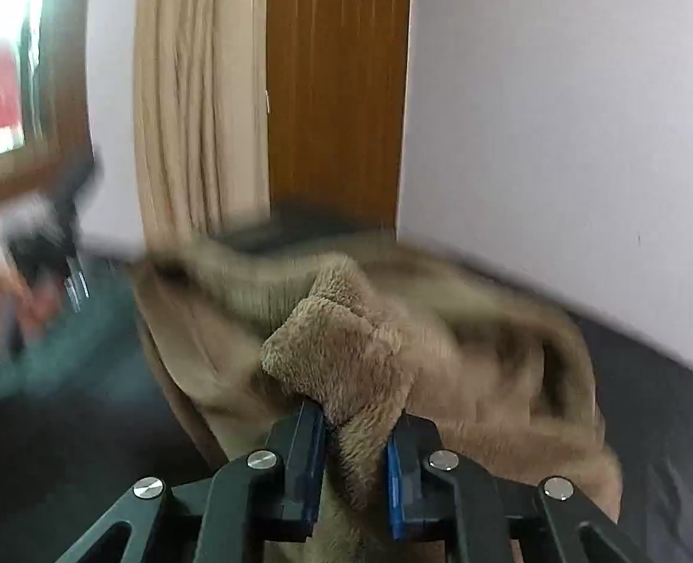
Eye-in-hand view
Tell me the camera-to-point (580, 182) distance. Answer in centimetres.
122
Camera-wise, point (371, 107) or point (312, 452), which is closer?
point (312, 452)
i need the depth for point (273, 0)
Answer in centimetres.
105
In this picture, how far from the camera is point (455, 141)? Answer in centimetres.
160
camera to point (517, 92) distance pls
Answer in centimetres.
129
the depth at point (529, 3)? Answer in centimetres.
108
